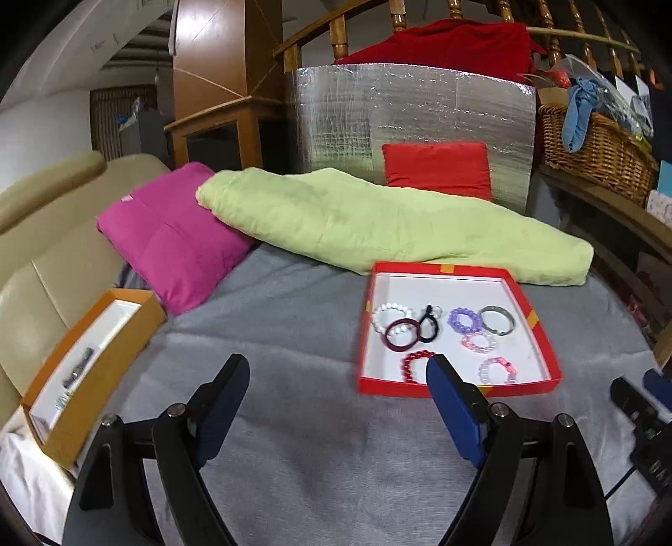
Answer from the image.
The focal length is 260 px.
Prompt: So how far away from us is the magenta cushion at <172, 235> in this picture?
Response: 0.438 meters

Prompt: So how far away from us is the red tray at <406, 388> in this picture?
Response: 0.251 meters

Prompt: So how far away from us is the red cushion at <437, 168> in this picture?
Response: 0.802 meters

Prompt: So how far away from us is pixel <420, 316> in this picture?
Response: 0.368 meters

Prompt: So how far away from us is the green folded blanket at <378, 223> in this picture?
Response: 0.474 meters

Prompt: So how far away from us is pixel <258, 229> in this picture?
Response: 0.471 meters

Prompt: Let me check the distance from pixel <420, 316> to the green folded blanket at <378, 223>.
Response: 0.202 meters

